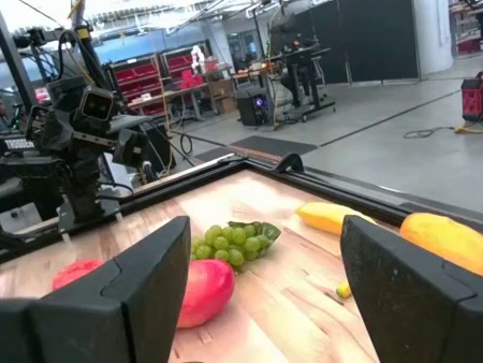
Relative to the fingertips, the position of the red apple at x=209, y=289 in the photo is lower.
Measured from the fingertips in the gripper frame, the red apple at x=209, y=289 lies 3 centimeters to the left, 18 centimeters down and 19 centimeters forward.
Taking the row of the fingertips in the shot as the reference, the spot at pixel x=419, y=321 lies below it.
